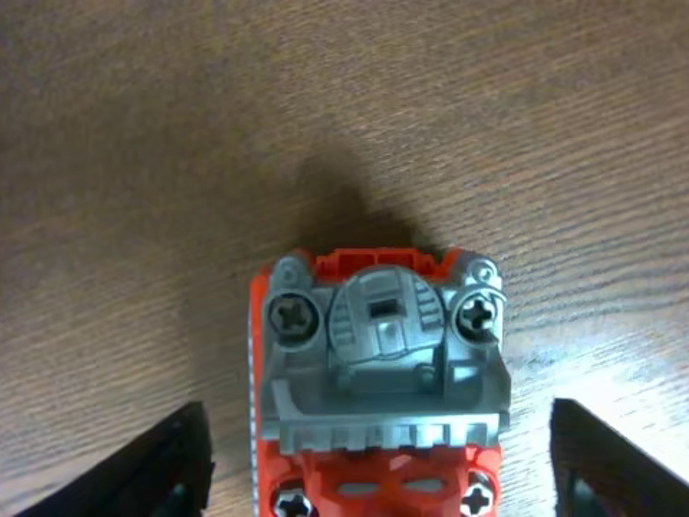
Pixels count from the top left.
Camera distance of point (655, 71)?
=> The camera is separated from point (655, 71) by 152 millimetres.
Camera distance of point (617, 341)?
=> The camera is separated from point (617, 341) by 161 millimetres.
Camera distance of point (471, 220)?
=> The camera is separated from point (471, 220) by 156 millimetres.
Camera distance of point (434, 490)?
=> The camera is separated from point (434, 490) by 98 millimetres.
